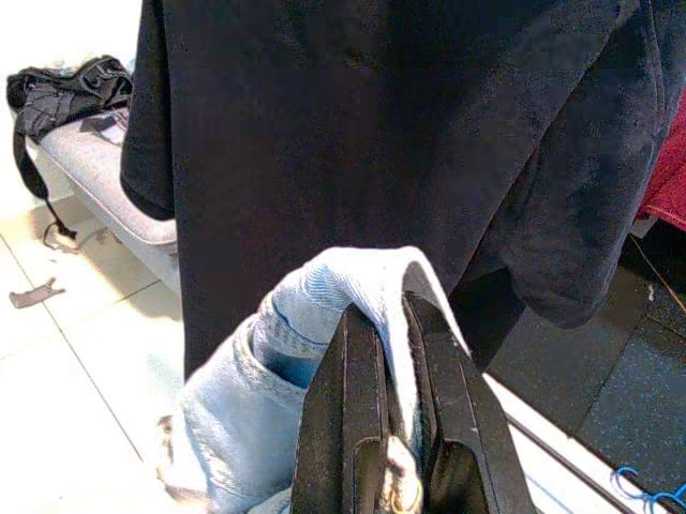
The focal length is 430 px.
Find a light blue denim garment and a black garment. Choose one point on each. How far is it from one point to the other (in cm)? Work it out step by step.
Light blue denim garment: at (241, 402), depth ≈ 13.1 cm
Black garment: at (298, 127), depth ≈ 33.1 cm
Gap across the image ≈ 14.3 cm
Depth gap = 33.1 − 13.1 = 20.0 cm
Total distance = √(gap across the image² + depth gap²) = √(14.3² + 20.0²) = 24.6 cm
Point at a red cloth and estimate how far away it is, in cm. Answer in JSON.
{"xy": [666, 195], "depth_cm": 101.5}
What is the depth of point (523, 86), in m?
0.286
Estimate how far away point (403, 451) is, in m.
0.070
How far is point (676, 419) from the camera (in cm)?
87.8
